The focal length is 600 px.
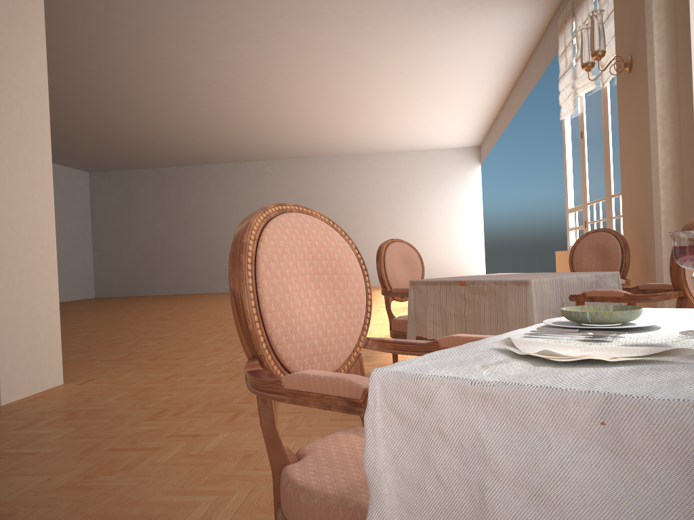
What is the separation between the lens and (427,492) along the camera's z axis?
611 mm

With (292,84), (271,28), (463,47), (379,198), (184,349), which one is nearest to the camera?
(184,349)

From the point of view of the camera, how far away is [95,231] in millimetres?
19124

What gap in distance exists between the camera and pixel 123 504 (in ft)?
6.76

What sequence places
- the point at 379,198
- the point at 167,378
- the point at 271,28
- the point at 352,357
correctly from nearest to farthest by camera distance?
the point at 352,357 < the point at 167,378 < the point at 271,28 < the point at 379,198

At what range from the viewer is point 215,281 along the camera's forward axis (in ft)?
61.3

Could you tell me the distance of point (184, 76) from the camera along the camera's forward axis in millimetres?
10036

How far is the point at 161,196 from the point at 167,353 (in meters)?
14.1

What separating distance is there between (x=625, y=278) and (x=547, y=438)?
343 cm

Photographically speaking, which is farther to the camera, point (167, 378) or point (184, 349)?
point (184, 349)

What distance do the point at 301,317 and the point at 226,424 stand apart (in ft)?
6.58

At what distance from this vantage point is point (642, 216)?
3685 mm

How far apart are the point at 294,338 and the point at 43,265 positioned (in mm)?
3617

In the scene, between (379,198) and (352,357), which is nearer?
(352,357)

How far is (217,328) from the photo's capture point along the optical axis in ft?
25.8

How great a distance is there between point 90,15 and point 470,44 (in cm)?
532

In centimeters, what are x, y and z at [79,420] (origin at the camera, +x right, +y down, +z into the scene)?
(-145, 83, 327)

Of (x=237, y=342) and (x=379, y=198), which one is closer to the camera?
(x=237, y=342)

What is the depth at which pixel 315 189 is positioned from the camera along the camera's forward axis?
60.0 ft

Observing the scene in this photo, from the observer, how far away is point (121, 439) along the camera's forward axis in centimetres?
286

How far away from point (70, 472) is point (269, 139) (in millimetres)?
13565

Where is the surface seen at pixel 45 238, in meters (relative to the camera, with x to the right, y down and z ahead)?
(-2.13, -0.20, 4.24)

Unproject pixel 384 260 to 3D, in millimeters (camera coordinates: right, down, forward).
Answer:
(238, -44, 3801)
